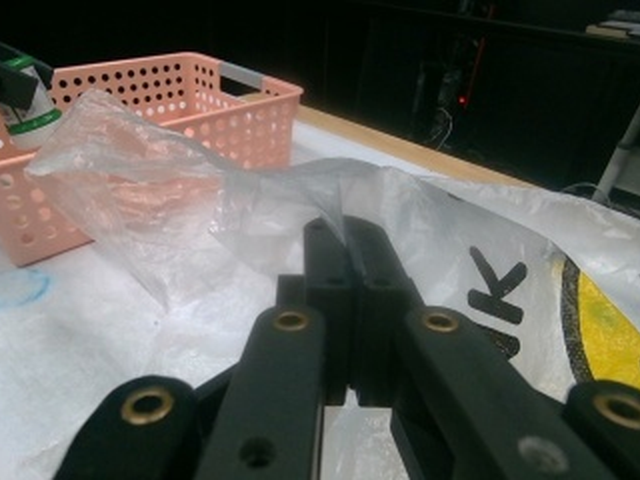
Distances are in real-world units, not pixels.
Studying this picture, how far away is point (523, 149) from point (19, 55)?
5.868ft

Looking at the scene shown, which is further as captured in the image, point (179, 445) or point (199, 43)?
point (199, 43)

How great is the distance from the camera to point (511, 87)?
5.675ft

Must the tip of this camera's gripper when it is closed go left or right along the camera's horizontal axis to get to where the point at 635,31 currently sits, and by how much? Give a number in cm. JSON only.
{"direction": "right", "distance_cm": 71.1}

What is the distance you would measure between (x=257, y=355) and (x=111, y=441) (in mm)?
21

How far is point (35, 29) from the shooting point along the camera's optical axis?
1.017 metres

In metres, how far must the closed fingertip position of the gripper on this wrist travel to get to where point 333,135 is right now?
0.476

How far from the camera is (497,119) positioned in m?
1.814

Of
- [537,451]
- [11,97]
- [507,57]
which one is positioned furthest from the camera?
[507,57]

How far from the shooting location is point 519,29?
0.973 metres

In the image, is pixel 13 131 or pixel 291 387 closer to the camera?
pixel 291 387

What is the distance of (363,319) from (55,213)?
29.5 cm

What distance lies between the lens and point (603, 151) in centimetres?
149.1

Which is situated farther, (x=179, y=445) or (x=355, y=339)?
(x=355, y=339)

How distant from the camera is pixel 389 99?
164.2cm

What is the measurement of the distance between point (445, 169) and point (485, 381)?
46.8 cm

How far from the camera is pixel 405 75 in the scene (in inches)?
64.77

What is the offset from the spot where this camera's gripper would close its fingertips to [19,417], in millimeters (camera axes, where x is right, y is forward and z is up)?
(-155, 97, -82)

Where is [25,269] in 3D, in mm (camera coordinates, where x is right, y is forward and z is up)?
(-211, 303, -21)

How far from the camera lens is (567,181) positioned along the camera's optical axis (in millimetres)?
1634

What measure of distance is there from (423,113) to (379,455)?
1890 millimetres

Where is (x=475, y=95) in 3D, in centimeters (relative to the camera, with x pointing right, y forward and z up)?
(66.3, 187.9, 62.2)

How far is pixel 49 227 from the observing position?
0.995 ft

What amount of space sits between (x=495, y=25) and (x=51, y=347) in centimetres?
108.7

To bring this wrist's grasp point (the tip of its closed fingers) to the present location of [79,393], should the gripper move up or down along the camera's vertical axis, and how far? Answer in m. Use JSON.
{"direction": "down", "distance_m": 0.074}

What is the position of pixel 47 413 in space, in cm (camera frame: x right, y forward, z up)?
(-13.7, 21.3, -8.7)

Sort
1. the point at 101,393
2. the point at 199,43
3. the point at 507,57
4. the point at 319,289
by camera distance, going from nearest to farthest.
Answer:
the point at 319,289
the point at 101,393
the point at 199,43
the point at 507,57
